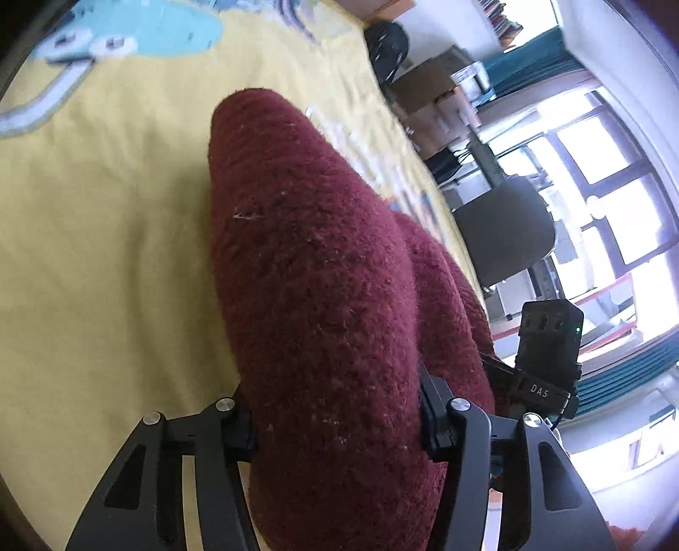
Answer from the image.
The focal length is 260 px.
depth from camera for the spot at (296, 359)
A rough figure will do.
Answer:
Roughly 70mm.
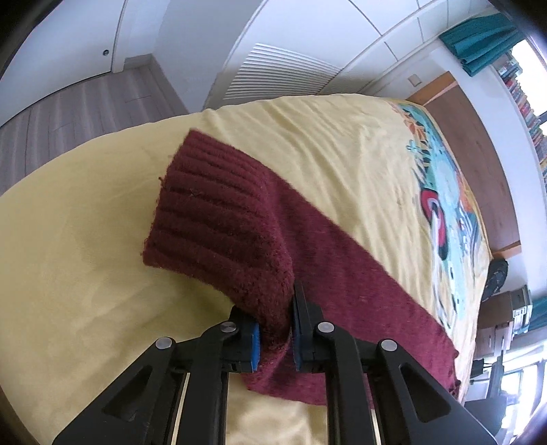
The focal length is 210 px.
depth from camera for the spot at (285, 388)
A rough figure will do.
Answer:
Roughly 123mm.
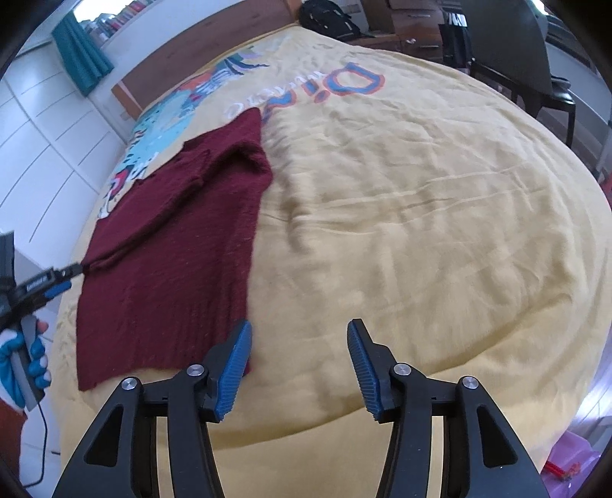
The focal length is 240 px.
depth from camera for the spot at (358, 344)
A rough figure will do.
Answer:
Roughly 94mm.
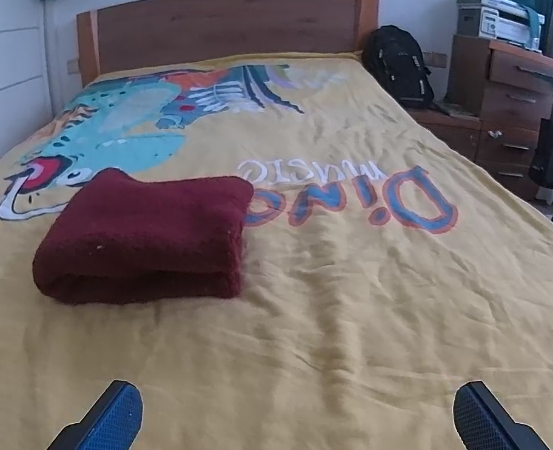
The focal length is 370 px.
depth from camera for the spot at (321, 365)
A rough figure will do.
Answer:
Roughly 306mm.
